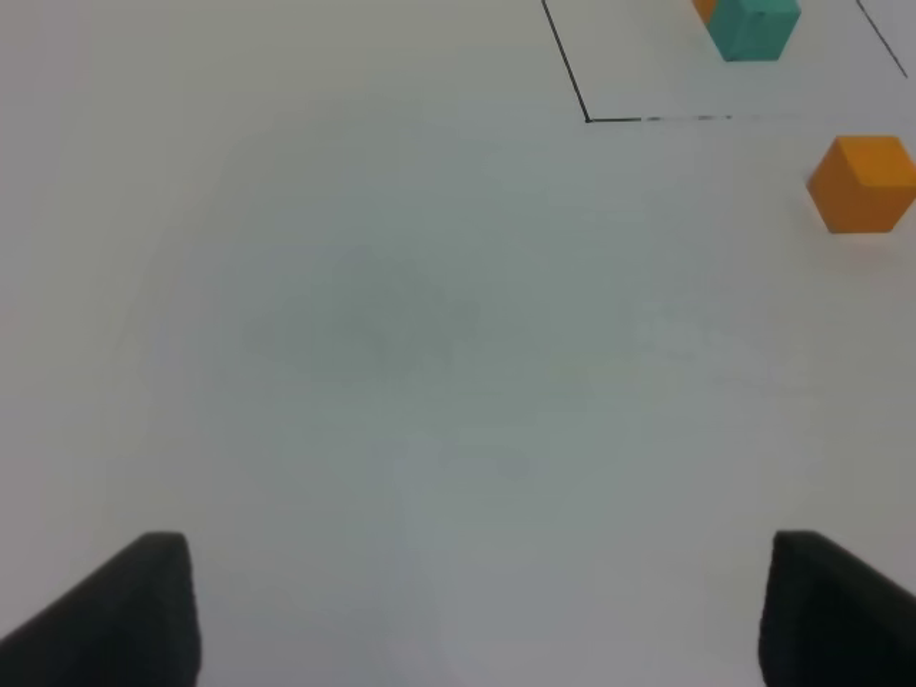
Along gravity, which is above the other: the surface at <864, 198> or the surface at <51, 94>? The surface at <864, 198>
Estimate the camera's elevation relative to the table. About 351 millimeters
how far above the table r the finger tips About 232 millimeters
